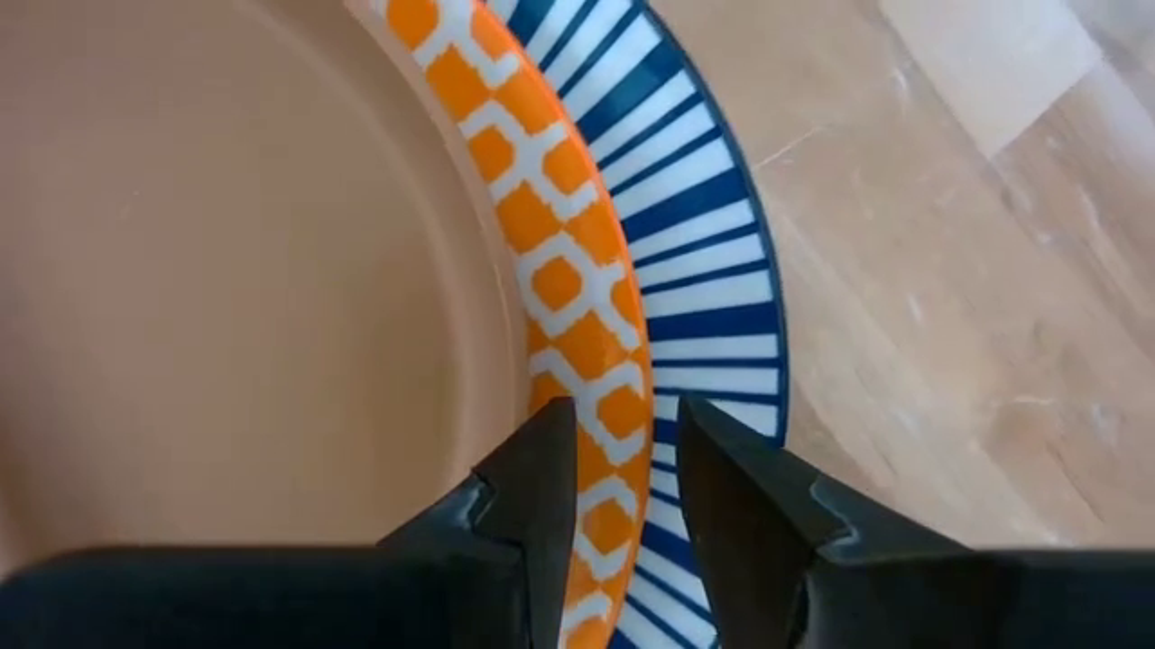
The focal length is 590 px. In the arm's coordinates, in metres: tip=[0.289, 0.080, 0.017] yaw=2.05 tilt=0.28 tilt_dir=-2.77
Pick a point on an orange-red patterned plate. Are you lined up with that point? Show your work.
Orange-red patterned plate: at (578, 307)
Where the gripper would land: (629, 415)
Gap right in the picture ≈ -0.010 m
Gap up in the picture ≈ 0.021 m
Picture right, in the arm's axes = (cos(yaw), sin(yaw)) = (cos(2.05), sin(2.05)) = (-0.461, 0.887)
Picture up, in the arm's axes = (-sin(yaw), cos(yaw)) = (-0.887, -0.461)
Move = gap right × picture right + gap up × picture up = -0.010 × (-0.461, 0.887) + 0.021 × (-0.887, -0.461) = (-0.014, -0.019) m
Goal = tip + move = (0.289, 0.080) + (-0.014, -0.019) = (0.275, 0.061) m
Distance to move = √((-0.014)² + (-0.019)²) = 0.024 m
Lined up (within 0.02 m)? 0.024 ≥ 0.02, so no
